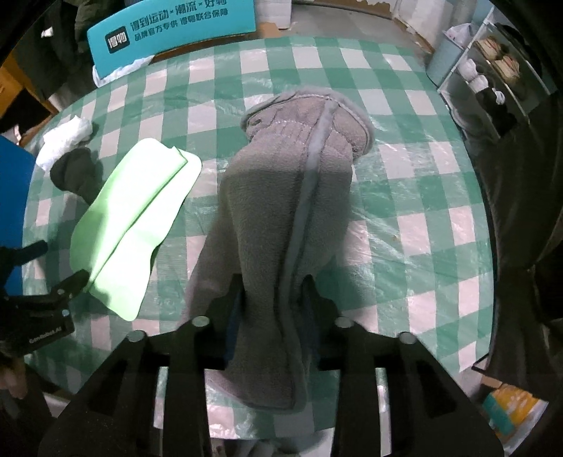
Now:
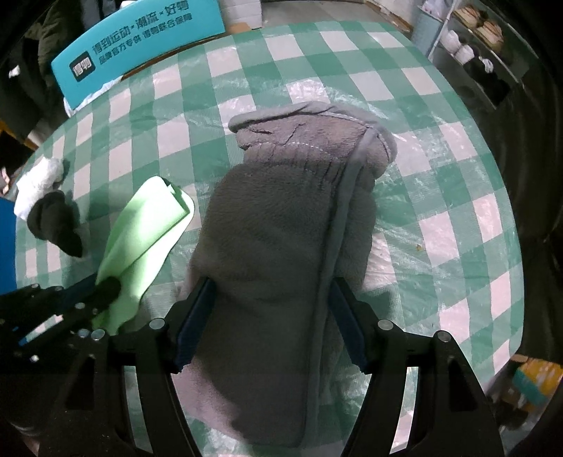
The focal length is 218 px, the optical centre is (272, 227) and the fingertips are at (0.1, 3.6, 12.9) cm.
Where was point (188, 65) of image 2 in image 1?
[222, 59]
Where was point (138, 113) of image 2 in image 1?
[173, 92]
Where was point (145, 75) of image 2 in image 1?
[182, 60]
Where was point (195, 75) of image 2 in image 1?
[228, 69]
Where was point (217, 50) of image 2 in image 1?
[250, 51]
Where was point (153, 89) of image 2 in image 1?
[188, 74]
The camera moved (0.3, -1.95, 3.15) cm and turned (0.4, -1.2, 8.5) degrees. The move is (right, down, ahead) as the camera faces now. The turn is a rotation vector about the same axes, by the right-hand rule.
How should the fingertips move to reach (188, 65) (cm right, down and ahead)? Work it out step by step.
Same point in image 1: (222, 59)
Lens distortion: too large to triangulate
Depth by eye ≈ 15.9 cm
Right of the camera ≈ -8.3 cm
Down from the camera ≈ -16.0 cm
Offset = (right, down, depth) − fingertips = (-8.3, -16.0, 15.9) − (0.1, 3.6, 12.9) = (-8.4, -19.6, 3.0) cm
Between the fingers? no
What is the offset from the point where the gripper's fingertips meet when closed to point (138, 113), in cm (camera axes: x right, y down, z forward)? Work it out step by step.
Same point in image 1: (173, 92)
Lens distortion: too large to triangulate
Depth by eye ≈ 16.2 cm
Right of the camera ≈ -13.2 cm
Down from the camera ≈ -11.3 cm
Offset = (right, down, depth) − fingertips = (-13.2, -11.3, 16.2) − (0.1, 3.6, 12.9) = (-13.3, -14.9, 3.3) cm
Between the fingers? no
